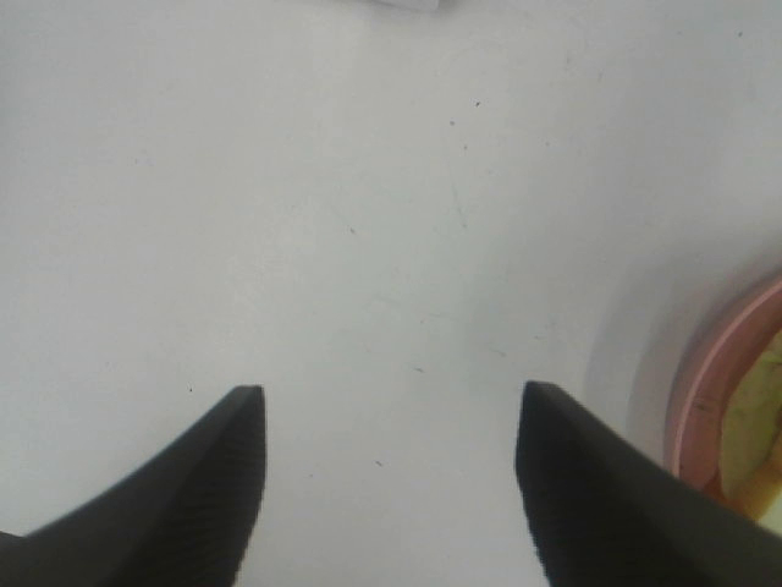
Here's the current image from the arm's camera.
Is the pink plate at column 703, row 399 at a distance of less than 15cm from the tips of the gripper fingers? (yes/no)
No.

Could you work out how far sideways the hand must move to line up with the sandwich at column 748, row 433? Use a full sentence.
I need to move sideways to line up with the sandwich at column 748, row 433, and the move is 17.6cm right.

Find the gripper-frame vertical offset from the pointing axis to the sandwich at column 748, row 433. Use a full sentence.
In the tool frame, the up-or-down offset from the tool line to the sandwich at column 748, row 433 is 10.7cm down.

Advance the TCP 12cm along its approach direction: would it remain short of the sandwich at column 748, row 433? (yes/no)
Yes.

